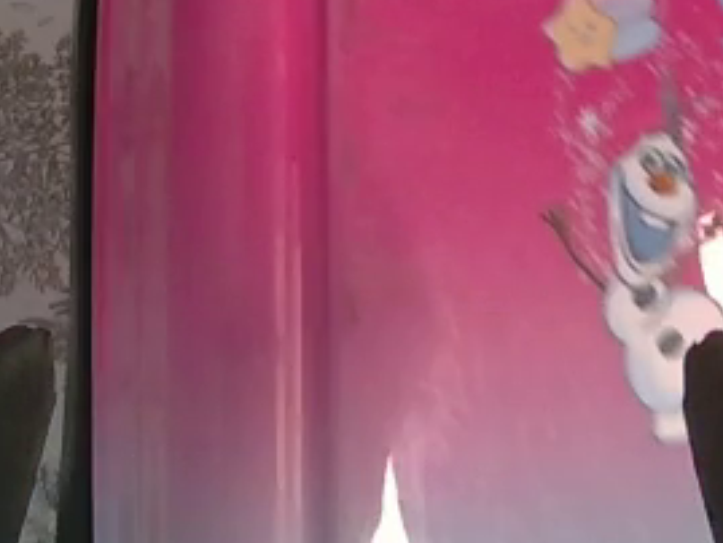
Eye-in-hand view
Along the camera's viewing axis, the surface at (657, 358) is 21 centimetres out.
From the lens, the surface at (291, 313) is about 19 centimetres away.
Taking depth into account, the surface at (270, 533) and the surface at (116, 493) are 5 centimetres apart.
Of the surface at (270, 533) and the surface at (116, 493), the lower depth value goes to the surface at (270, 533).
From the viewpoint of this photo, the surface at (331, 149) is 19 centimetres away.
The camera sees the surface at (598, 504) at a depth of 21 centimetres.
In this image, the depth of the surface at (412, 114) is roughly 20 centimetres.
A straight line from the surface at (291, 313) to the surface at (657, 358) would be 8 centimetres long.
